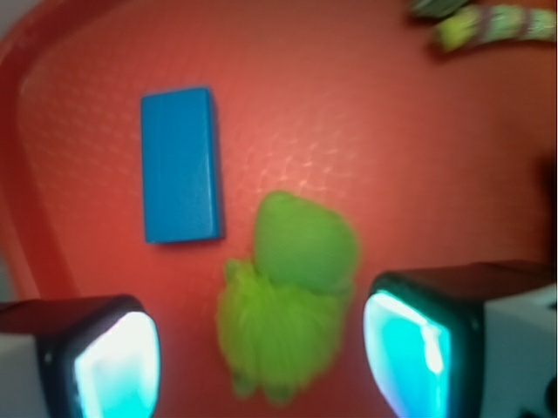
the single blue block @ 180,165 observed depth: 110 mm
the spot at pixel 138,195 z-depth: 122 mm
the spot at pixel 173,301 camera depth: 117 mm
